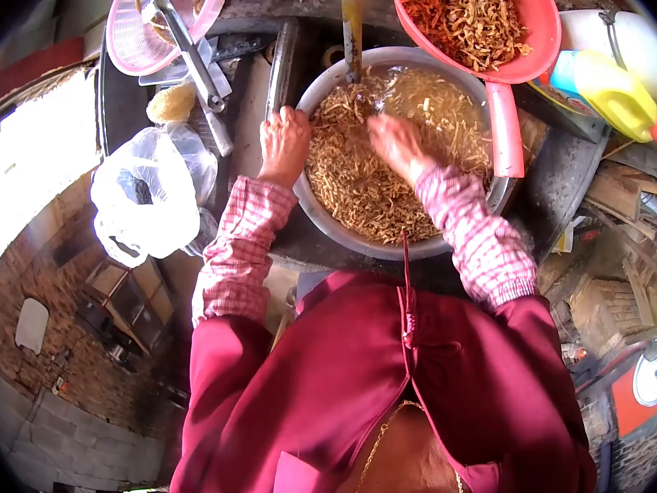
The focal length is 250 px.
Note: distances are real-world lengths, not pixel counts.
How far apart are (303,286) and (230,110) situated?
1.315 ft

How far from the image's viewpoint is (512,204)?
1.614 ft

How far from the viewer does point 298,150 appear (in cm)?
34.2

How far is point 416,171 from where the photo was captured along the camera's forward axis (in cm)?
35.3

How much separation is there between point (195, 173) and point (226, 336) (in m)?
0.333

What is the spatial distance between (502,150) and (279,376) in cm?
31.6

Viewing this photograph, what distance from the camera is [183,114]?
0.403 meters

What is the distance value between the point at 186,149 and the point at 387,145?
1.243 feet

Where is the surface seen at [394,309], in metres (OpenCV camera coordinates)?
(0.068, 0.064, 0.250)

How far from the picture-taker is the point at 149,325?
1.476m

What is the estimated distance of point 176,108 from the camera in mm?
372

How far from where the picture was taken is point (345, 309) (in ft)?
0.875

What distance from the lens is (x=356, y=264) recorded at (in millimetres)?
544

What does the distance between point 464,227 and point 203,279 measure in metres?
0.360

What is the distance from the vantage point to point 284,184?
13.94 inches

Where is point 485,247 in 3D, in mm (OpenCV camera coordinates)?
(189, 0, 265)

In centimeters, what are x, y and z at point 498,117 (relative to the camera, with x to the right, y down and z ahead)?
(17.9, -13.9, 19.8)
